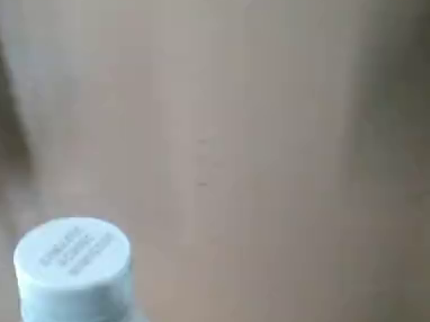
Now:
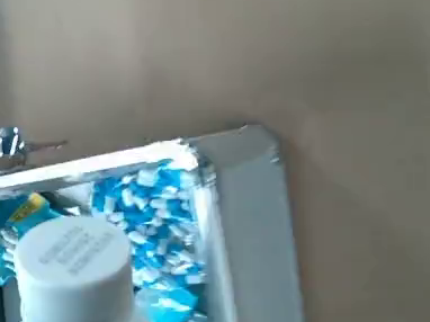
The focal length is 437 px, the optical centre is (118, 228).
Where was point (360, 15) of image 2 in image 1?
out of view
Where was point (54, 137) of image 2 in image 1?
out of view
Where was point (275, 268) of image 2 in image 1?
out of view
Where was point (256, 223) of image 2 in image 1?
out of view
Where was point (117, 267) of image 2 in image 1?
moved
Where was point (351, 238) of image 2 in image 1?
out of view
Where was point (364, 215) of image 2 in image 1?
out of view
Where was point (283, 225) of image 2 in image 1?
out of view
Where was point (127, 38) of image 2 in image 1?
out of view
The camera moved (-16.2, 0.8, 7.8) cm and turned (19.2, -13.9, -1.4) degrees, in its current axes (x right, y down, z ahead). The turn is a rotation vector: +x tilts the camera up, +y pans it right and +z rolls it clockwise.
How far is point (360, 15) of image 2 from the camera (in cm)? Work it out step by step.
Same point in image 1: out of view, so can't triangulate
Estimated depth ~ 22.2 cm
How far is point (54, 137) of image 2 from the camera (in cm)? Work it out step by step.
Same point in image 1: out of view, so can't triangulate
Estimated depth ~ 34.9 cm
